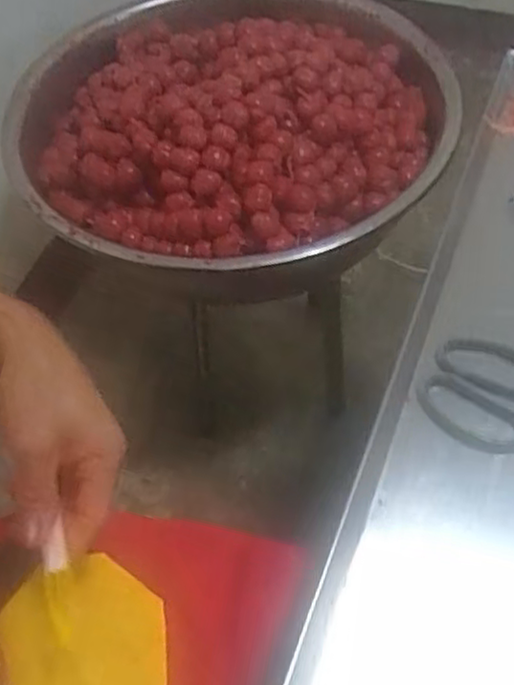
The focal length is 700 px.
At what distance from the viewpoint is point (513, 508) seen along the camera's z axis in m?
0.500

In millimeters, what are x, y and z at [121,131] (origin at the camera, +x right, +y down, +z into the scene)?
(-178, -277, 927)

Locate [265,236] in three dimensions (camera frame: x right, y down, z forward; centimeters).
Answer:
(1.1, -12.9, 85.5)

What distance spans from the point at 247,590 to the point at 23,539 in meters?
0.198

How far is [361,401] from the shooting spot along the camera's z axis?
1.437 meters

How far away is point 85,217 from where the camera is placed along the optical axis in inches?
35.44

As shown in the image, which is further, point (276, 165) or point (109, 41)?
point (109, 41)

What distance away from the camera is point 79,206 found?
91.7cm

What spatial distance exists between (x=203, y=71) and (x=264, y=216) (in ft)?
0.878

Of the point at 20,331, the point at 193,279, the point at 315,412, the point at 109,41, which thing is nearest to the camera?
the point at 20,331

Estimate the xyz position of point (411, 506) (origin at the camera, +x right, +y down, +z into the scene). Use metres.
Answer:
(0.112, 0.119, 0.505)

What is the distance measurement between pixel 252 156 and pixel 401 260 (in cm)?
73.9

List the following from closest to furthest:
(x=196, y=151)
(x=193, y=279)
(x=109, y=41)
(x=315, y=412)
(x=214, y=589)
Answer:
(x=214, y=589)
(x=196, y=151)
(x=193, y=279)
(x=109, y=41)
(x=315, y=412)

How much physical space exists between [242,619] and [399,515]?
146 millimetres

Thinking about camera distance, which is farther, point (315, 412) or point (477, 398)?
point (315, 412)

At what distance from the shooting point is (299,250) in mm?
829

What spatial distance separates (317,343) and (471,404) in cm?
91.3

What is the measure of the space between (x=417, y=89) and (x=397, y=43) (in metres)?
0.088

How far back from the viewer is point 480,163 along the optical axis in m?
0.772

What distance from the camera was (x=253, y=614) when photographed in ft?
1.758

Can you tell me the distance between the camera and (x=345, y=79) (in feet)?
3.042

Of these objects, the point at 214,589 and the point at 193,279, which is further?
the point at 193,279

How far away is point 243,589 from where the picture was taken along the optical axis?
21.46 inches
